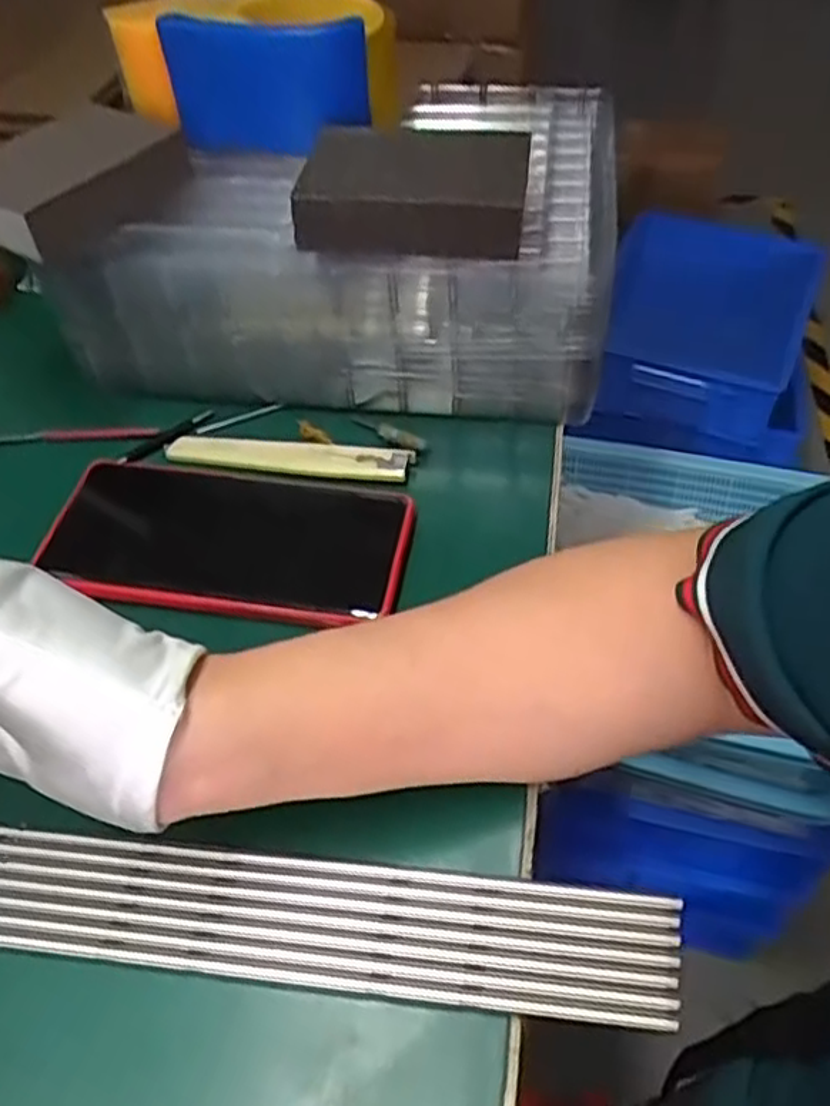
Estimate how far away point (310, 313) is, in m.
0.429
